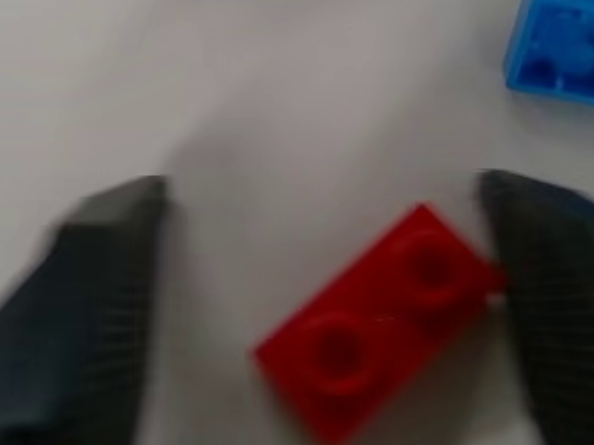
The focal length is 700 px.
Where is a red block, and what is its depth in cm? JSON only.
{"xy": [376, 325], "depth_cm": 9.0}
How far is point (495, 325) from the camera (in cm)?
9.6
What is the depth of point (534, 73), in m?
0.109
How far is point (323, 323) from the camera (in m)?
0.088
